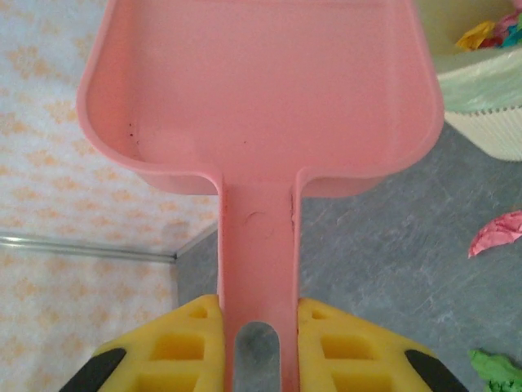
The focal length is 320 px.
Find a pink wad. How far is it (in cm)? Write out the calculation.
Pixel: (502, 230)
Endpoints: (491, 222), (499, 245)
Size in pixels = √((499 - 491)² + (245 - 222)²) = 24 px
True size ≈ 3.3 cm
Distance from the camera = focal length · true size / size in pixels = 320 · 3.3 / 24 = 44.0 cm
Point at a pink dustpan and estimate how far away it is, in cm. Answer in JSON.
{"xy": [267, 104], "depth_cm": 14.7}
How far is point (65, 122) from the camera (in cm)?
55.1
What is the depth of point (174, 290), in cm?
107.6
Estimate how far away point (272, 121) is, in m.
0.146
